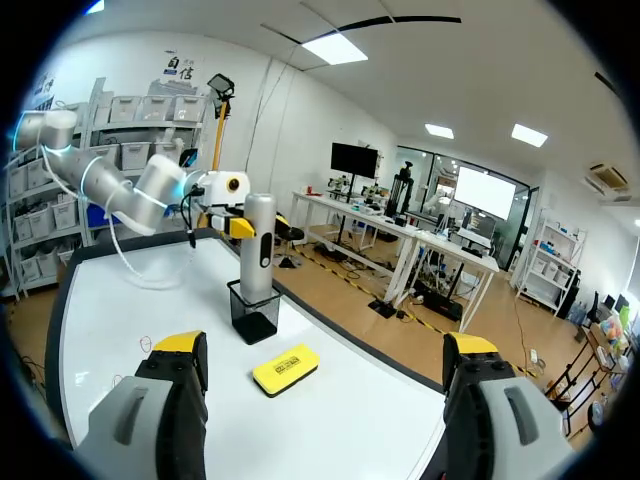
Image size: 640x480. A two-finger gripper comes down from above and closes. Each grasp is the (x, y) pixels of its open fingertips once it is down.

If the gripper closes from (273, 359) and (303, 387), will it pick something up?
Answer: Yes

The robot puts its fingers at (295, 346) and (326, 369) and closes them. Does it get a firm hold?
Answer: No

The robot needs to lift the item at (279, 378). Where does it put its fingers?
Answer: [[278, 354], [297, 394]]

